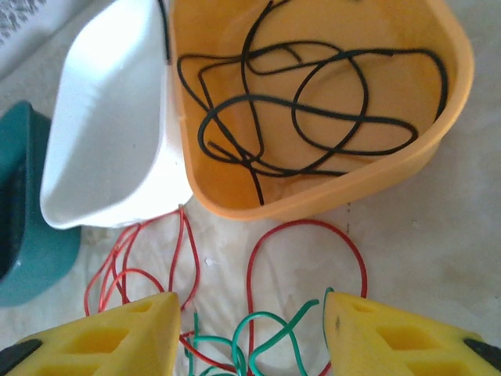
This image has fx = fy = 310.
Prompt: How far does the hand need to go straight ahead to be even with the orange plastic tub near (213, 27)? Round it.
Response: I'd say 27 centimetres.

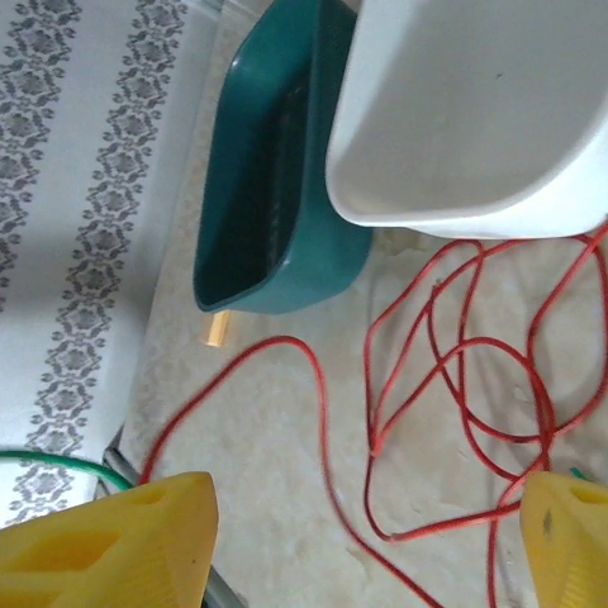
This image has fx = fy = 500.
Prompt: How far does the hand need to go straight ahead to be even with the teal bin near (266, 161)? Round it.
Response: I'd say 40 centimetres.

